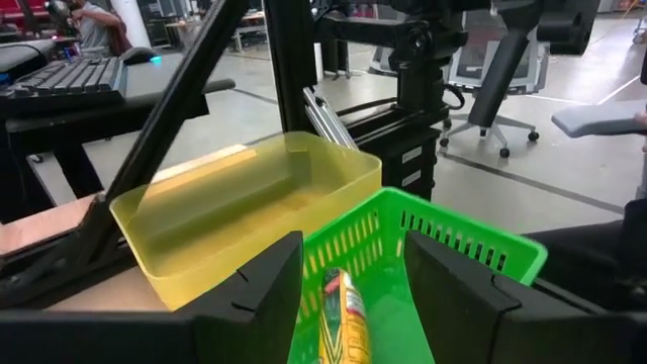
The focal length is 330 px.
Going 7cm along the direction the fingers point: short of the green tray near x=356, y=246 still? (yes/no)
yes

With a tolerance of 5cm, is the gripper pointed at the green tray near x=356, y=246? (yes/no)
no

